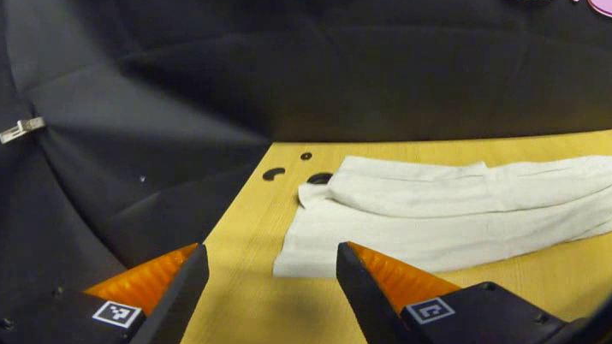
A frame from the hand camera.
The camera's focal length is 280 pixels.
Query: The point at x=217, y=90 to the point at x=109, y=2, how far (cm)?
Result: 28.4 centimeters
Query: Range to the point at x=107, y=80 (cm)?
Result: 39.4 centimeters
Query: Estimate the distance that separates the point at x=359, y=157 and the point at x=194, y=25. (Unit: cm)
Result: 38.6 centimeters
Query: Estimate the camera's range to the point at x=359, y=157. (Unit: cm)
Result: 50.5 centimeters
Query: Is the point at x=217, y=90 further away from the camera than the point at x=429, y=81? Yes or no?
Result: Yes
Query: depth from camera for the point at x=119, y=169
(Unit: cm)
Result: 48.1 centimeters
Query: Along the viewing direction, how far away is the point at x=109, y=2 (cm)?
Result: 29.0 centimeters
